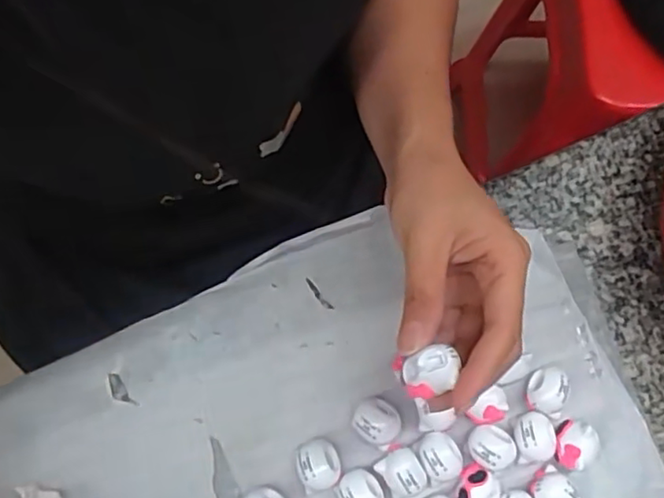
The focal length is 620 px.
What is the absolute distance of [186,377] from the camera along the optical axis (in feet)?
1.128

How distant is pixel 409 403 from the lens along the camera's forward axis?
33.6 cm

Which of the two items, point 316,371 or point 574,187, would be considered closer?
point 316,371

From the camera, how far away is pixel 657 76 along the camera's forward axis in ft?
2.241

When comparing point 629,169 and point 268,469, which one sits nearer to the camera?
point 268,469

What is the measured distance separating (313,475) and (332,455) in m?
0.014

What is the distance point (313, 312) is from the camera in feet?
1.160

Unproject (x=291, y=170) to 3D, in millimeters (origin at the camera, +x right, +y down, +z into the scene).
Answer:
(-26, -50, 401)

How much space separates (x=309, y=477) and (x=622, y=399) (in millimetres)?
176

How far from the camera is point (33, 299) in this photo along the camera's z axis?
48.2 centimetres

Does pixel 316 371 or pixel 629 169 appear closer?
pixel 316 371

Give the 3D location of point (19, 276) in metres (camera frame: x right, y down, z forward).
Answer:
(-0.235, 0.021, 0.484)

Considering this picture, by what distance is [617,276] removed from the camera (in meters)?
0.364

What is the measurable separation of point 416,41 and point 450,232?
143 mm

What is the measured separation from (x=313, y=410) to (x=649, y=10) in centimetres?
64.9

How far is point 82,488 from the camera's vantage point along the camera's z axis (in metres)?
0.326

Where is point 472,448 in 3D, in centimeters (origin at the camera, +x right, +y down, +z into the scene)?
(7.4, 10.5, 32.2)

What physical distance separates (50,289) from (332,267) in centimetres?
23.9

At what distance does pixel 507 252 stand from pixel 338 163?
19.4 cm

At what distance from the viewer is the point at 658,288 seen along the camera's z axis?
0.362 m

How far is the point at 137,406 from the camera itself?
1.114ft
